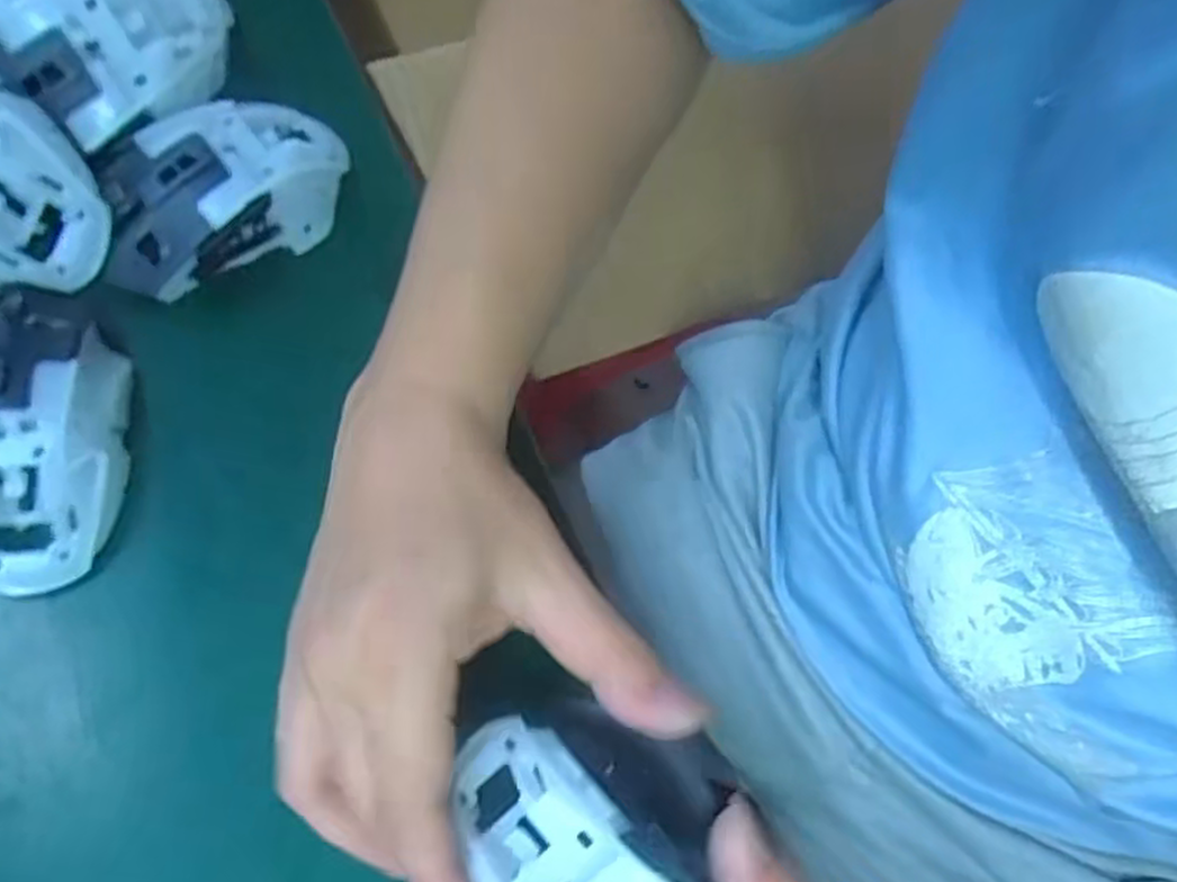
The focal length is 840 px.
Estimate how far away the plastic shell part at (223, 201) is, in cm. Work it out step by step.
Edges: (108, 259), (350, 167)
Real size ~ 11.0 cm
Apparent size = sqrt((350 - 108)**2 + (259 - 167)**2) = 259 px
Distance = focal length * real size / apparent size = 840 * 11.0 / 259 = 35.7 cm
